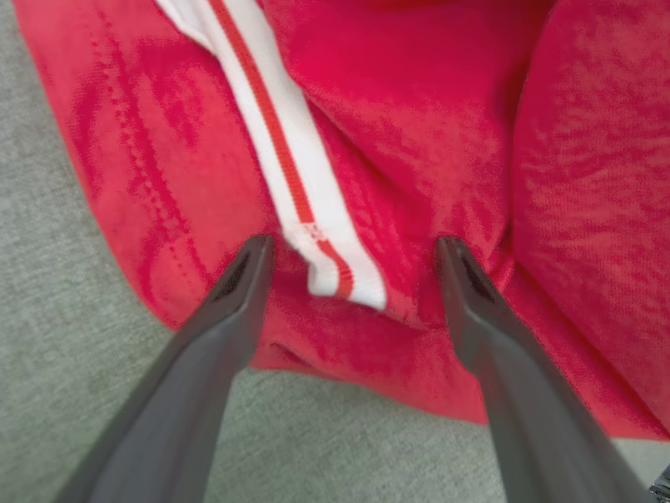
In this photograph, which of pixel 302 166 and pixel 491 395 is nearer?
pixel 491 395

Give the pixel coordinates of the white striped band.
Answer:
(277, 122)

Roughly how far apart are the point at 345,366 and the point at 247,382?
1.00 inches

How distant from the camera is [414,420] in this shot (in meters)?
0.12

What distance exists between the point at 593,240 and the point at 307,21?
9.1 centimetres

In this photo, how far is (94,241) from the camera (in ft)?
0.32

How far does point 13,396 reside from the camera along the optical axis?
0.09 m

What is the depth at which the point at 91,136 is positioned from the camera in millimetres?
95

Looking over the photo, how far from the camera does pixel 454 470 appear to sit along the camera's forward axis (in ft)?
0.41

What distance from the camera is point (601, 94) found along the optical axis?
88 millimetres

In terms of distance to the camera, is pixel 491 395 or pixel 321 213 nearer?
pixel 491 395

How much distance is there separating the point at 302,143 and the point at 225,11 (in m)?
0.04

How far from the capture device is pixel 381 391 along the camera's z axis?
0.371ft

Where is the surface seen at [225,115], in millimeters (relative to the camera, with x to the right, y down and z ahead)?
(-29, -36, 105)

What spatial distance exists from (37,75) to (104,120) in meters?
0.02

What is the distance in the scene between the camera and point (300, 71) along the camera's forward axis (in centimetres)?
10.1

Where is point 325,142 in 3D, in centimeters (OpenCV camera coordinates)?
(-0.3, -2.9, 10.7)
